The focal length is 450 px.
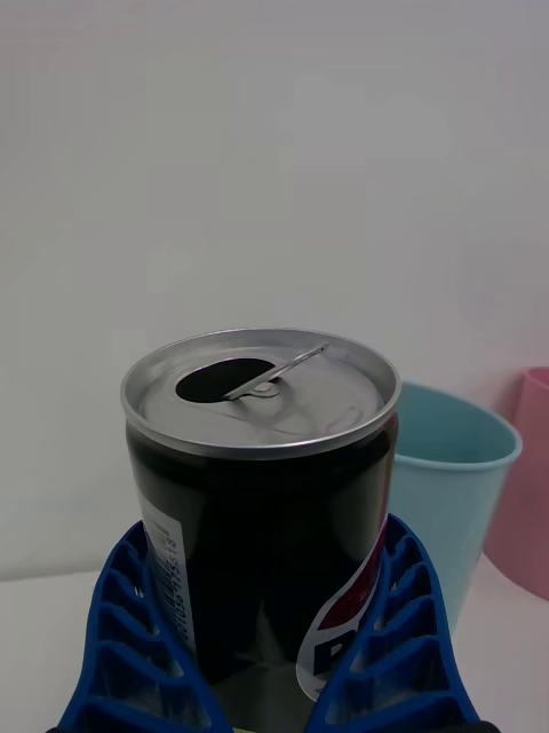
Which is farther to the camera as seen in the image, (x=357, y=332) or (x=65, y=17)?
(x=357, y=332)

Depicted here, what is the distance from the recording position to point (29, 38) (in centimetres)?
31.0

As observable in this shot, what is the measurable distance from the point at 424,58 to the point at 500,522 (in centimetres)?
48.8

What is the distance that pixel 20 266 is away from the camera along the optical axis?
0.351 metres

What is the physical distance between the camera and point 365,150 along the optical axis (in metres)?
0.405

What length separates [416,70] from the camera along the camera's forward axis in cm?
39.9

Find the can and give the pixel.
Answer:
(260, 505)

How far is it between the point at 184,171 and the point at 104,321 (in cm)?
14.1

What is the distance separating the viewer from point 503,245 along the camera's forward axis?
479 millimetres

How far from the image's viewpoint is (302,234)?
0.410 meters

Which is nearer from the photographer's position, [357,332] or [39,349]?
[39,349]

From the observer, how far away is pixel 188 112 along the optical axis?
0.354 metres

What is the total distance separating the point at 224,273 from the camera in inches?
15.72

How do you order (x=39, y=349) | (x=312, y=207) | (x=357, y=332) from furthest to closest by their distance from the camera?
(x=357, y=332) → (x=312, y=207) → (x=39, y=349)

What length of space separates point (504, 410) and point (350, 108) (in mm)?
387

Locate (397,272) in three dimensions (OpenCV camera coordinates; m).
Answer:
(0.125, -0.097, 0.450)

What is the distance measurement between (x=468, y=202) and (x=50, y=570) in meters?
0.552

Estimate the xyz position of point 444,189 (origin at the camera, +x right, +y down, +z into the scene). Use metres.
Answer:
(0.169, -0.176, 0.440)
